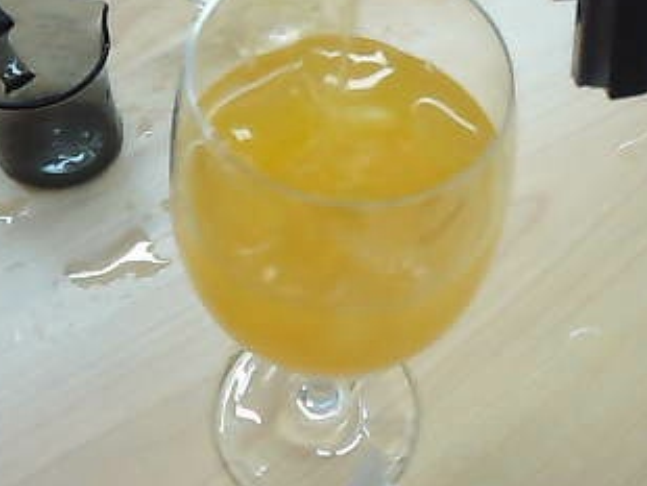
the spot at (318, 67) camera depth = 20.0 centimeters
depth reading for the spot at (633, 176) = 41.2 centimeters
point-to-point distance the spot at (297, 301)–the spot at (318, 67) = 5.0 centimeters
